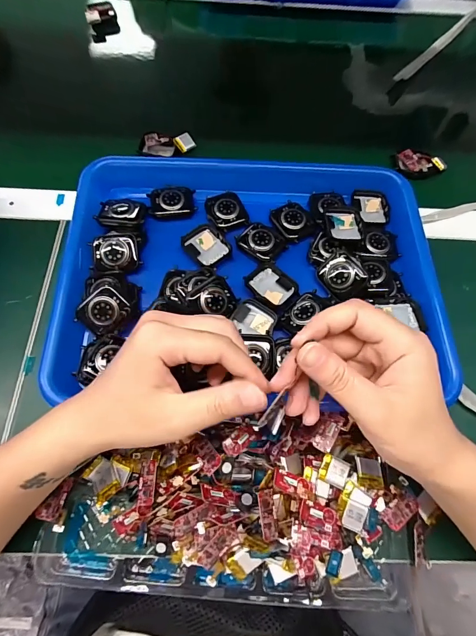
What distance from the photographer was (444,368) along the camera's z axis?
0.284m

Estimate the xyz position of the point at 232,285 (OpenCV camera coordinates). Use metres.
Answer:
(-0.005, -0.029, 0.313)

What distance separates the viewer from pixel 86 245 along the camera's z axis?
1.022 feet

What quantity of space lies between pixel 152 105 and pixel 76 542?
3.646 feet

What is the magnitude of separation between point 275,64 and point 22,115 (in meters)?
1.006

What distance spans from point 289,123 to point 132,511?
1035mm

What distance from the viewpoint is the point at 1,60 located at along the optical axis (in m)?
1.182

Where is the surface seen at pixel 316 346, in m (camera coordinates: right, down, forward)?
(0.042, 0.016, 0.189)

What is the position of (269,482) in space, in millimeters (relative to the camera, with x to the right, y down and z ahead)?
(22, 115, 244)

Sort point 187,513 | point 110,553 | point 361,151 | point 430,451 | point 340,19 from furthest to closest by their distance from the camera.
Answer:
1. point 361,151
2. point 340,19
3. point 110,553
4. point 187,513
5. point 430,451

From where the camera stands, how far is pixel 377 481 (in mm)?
258

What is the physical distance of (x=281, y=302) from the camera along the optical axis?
1.011 feet

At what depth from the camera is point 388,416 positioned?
0.188 meters

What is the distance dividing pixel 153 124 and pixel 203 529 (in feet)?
3.778

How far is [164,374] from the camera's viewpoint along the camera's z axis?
0.192m

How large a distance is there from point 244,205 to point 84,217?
152 mm

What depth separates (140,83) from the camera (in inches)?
38.72

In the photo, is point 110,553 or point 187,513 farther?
point 110,553

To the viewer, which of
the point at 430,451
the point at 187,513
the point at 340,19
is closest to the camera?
the point at 430,451

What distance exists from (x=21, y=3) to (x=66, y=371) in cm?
146.4

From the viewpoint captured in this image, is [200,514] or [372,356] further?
[200,514]

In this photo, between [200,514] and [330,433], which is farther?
[330,433]

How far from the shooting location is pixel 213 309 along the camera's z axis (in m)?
0.292
